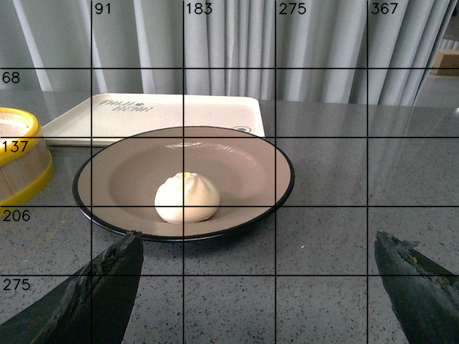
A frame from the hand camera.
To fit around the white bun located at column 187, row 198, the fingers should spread 5.6 centimeters.
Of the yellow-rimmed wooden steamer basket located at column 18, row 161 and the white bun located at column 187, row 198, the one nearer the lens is the white bun.
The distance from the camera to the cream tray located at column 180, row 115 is 60.2 centimeters.
